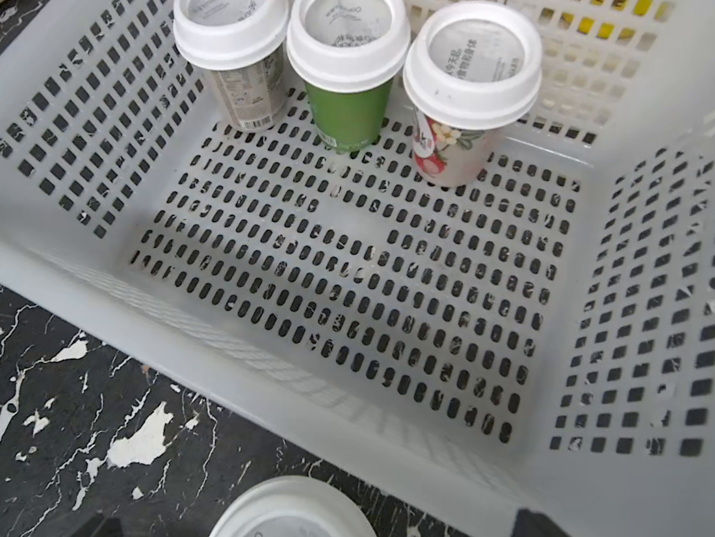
The yogurt cup at (474,58): how wide?
A) 0.7cm B) 1.4cm C) 3.0cm D) 6.5cm
Answer: D
Depth of the basket from the viewer?
A) 24.9cm B) 12.8cm C) 3.3cm D) 6.5cm
Answer: A
In three-dimensional space, how far apart are the yogurt cup at (474,58) and the basket at (535,337)?
A) 14.7cm B) 7.0cm C) 1.6cm D) 3.3cm
Answer: A
